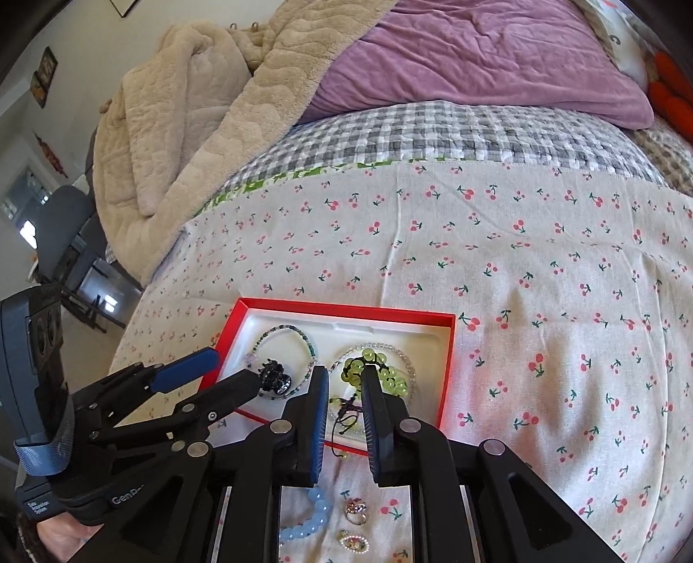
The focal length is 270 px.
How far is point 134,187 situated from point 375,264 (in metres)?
0.750

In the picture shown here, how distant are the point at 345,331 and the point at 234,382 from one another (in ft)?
0.291

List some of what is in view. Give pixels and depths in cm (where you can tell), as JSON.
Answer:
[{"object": "beige blanket", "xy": [188, 125], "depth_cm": 54.8}, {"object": "green bead bracelet", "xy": [389, 378]}, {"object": "silver bracelet", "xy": [409, 369]}, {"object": "purple pillow", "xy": [478, 49]}]

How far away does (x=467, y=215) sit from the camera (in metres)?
0.261

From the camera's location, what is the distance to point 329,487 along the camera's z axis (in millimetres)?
158

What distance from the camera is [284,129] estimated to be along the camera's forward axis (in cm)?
46.1

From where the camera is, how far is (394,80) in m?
0.399

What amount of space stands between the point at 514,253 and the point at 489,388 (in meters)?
0.116

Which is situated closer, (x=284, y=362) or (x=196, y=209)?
(x=284, y=362)

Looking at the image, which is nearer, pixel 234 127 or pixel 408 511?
pixel 408 511

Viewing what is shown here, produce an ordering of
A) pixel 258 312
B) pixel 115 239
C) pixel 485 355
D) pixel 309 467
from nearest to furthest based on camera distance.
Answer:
pixel 309 467, pixel 485 355, pixel 258 312, pixel 115 239

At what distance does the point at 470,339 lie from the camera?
195 mm

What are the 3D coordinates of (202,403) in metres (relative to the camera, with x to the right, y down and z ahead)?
(-0.074, 0.060, 0.115)

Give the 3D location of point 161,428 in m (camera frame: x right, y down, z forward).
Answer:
(-0.086, 0.066, 0.092)

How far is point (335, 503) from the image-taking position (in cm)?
14.9

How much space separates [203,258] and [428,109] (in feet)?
1.437

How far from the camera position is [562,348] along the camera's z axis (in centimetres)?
15.2

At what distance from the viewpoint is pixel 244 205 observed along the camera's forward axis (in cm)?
38.4
